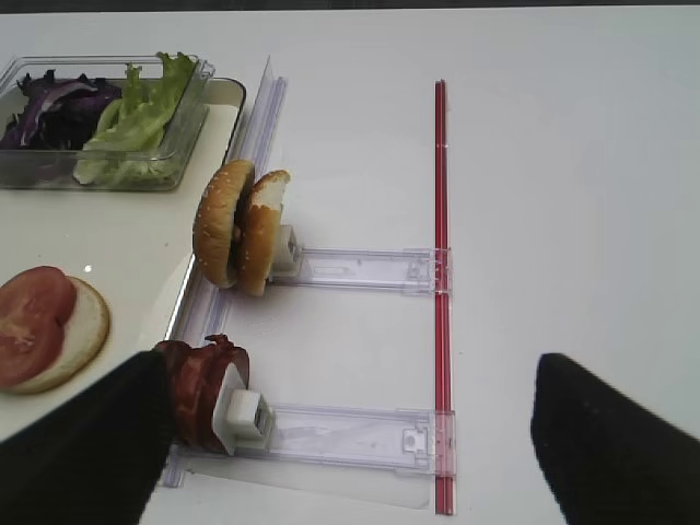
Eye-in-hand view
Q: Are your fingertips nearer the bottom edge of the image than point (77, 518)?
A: no
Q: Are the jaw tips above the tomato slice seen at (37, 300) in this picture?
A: no
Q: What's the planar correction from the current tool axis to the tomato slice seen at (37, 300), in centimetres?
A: left by 22.0 centimetres / down by 10.1 centimetres
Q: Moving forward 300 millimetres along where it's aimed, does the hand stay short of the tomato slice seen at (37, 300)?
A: no
